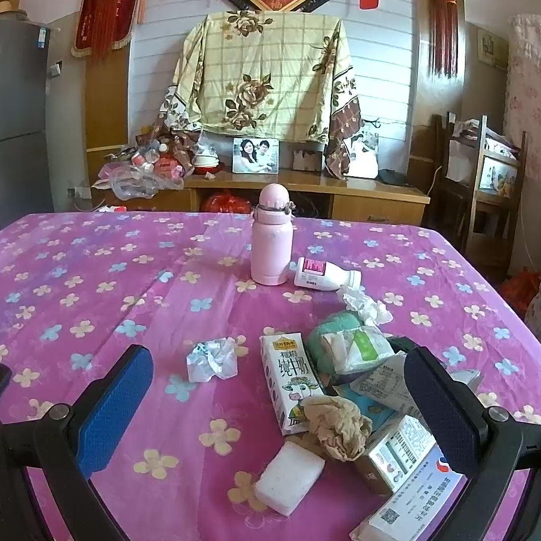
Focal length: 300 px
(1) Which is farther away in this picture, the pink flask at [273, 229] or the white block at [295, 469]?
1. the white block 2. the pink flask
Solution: 2
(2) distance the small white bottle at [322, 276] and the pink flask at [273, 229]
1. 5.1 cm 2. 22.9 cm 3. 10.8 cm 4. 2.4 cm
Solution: 3
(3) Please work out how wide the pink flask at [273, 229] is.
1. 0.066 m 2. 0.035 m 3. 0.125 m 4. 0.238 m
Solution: 1
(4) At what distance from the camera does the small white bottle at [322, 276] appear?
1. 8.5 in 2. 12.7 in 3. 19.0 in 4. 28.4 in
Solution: 3
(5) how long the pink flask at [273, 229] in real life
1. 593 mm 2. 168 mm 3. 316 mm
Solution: 2
